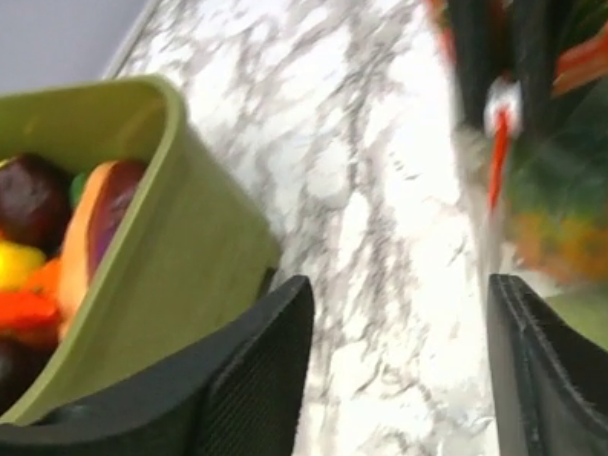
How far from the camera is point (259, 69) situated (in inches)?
29.28

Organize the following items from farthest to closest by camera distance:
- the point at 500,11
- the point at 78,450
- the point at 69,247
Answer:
the point at 69,247 > the point at 500,11 > the point at 78,450

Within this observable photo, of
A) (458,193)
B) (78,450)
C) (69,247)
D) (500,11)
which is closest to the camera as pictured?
(78,450)

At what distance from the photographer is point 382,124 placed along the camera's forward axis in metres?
0.602

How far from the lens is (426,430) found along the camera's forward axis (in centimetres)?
43.1

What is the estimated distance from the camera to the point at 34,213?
0.632m

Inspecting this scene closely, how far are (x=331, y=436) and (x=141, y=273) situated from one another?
0.552 feet

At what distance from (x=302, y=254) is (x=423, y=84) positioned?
19.3 cm

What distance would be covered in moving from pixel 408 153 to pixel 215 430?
0.500m

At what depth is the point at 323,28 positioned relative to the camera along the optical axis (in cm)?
72.7

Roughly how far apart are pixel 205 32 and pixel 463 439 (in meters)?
0.609

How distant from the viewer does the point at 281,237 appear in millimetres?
591

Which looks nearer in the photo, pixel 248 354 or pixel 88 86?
pixel 248 354

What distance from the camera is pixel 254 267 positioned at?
54.3 cm

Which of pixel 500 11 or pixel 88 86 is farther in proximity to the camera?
pixel 88 86

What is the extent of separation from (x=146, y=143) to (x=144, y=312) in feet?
0.639

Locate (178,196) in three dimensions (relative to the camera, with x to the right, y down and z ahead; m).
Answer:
(-0.080, -0.021, 0.459)

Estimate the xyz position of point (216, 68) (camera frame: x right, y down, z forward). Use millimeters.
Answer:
(-96, -184, 789)

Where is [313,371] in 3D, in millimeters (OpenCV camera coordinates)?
(9, 106, 501)

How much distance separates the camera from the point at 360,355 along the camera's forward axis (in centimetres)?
48.8

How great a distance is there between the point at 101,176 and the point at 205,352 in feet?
1.712

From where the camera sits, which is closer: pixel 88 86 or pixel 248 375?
pixel 248 375

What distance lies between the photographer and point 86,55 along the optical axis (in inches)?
35.56
